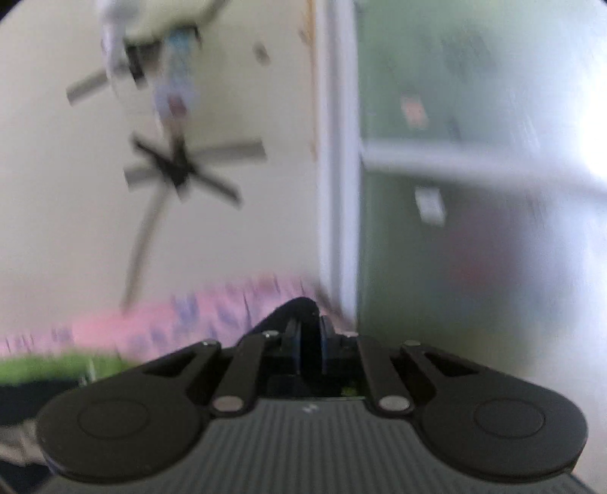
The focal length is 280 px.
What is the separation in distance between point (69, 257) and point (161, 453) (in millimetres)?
453

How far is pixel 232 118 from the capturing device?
0.383 m

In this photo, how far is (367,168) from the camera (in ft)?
1.532

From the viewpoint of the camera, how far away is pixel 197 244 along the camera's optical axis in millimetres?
415

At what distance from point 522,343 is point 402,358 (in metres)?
0.336

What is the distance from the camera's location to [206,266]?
1.409ft

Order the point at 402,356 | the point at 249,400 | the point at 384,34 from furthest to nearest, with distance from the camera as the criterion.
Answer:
the point at 384,34 → the point at 402,356 → the point at 249,400

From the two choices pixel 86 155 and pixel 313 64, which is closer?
pixel 86 155

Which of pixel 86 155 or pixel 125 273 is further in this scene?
pixel 125 273

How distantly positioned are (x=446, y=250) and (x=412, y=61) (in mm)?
288

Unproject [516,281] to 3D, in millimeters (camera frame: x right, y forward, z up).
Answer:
(256, 285, -36)

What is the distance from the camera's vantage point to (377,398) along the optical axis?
57 mm

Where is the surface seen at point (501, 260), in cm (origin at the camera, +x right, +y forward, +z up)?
(23.9, 30.0, -1.0)

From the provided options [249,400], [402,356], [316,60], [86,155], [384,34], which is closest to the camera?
[249,400]

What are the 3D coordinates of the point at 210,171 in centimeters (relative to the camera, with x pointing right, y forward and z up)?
(-15.3, 39.3, 12.0)

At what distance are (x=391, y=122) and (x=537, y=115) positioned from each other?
0.232m

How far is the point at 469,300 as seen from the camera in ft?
1.181

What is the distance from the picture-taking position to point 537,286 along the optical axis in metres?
0.260

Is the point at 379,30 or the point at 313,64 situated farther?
the point at 313,64

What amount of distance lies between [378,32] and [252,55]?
20.8cm

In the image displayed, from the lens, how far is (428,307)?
42.8cm

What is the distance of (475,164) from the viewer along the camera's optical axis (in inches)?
11.77

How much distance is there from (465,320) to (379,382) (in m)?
0.378
